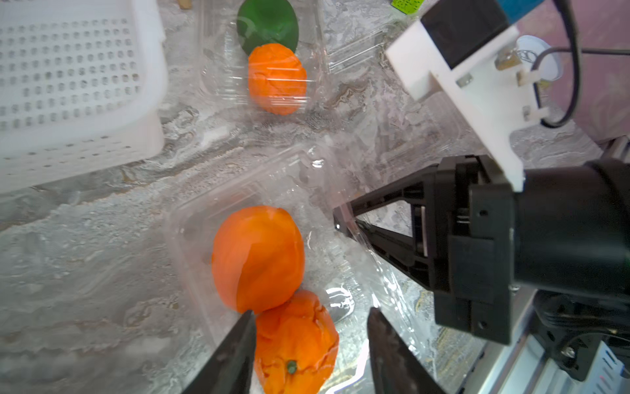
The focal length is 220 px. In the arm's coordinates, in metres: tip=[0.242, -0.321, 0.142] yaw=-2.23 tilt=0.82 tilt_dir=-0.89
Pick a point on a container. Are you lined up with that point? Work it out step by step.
Container: at (296, 182)
Spot straight below the gripper: (290, 299)
Gap right in the picture ≈ 0.012 m
Gap up in the picture ≈ 0.110 m
Picture right, in the arm's axes = (cos(yaw), sin(yaw)) = (cos(-2.23), sin(-2.23)) = (-0.612, -0.790)
Picture up, in the arm's axes = (-sin(yaw), cos(yaw)) = (0.790, -0.612)
Move = gap right × picture right + gap up × picture up = 0.012 × (-0.612, -0.790) + 0.110 × (0.790, -0.612) = (0.080, -0.077) m
Target = tip + move = (0.242, -0.321) + (0.080, -0.077) = (0.322, -0.398) m
Length of the move = √(0.080² + (-0.077)²) = 0.111 m
Lined up (within 0.02 m)? 0.111 ≥ 0.02, so no
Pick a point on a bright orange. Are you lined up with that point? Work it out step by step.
Bright orange: at (257, 261)
Spot straight below the gripper: (290, 299)
Gap right in the picture ≈ -0.025 m
Gap up in the picture ≈ 0.025 m
Picture right, in the arm's axes = (cos(yaw), sin(yaw)) = (cos(-2.23), sin(-2.23)) = (-0.612, -0.790)
Picture up, in the arm's axes = (-sin(yaw), cos(yaw)) = (0.790, -0.612)
Move = gap right × picture right + gap up × picture up = -0.025 × (-0.612, -0.790) + 0.025 × (0.790, -0.612) = (0.035, 0.004) m
Target = tip + move = (0.242, -0.321) + (0.035, 0.004) = (0.277, -0.317) m
Length of the move = √(0.035² + 0.004²) = 0.035 m
Lined up (within 0.02 m)? 0.035 ≥ 0.02, so no
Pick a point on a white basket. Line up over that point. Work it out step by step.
White basket: at (66, 137)
Spot straight below the gripper: (290, 299)
Gap right in the picture ≈ -0.134 m
Gap up in the picture ≈ 0.086 m
Picture right, in the arm's axes = (cos(yaw), sin(yaw)) = (cos(-2.23), sin(-2.23)) = (-0.612, -0.790)
Picture up, in the arm's axes = (-sin(yaw), cos(yaw)) = (0.790, -0.612)
Move = gap right × picture right + gap up × picture up = -0.134 × (-0.612, -0.790) + 0.086 × (0.790, -0.612) = (0.150, 0.053) m
Target = tip + move = (0.242, -0.321) + (0.150, 0.053) = (0.392, -0.268) m
Length of the move = √(0.150² + 0.053²) = 0.159 m
Lined up before moving (within 0.02 m)? 0.159 ≥ 0.02, so no
